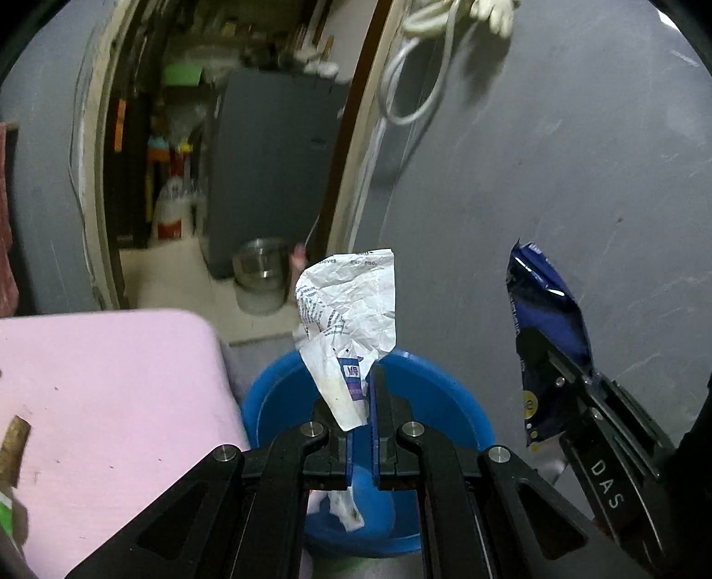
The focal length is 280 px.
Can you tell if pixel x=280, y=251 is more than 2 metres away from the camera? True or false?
False.
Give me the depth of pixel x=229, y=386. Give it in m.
Roughly 0.199 metres.
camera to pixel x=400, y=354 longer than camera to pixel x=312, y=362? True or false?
True.
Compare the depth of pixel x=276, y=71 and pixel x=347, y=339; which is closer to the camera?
Pixel x=347, y=339.
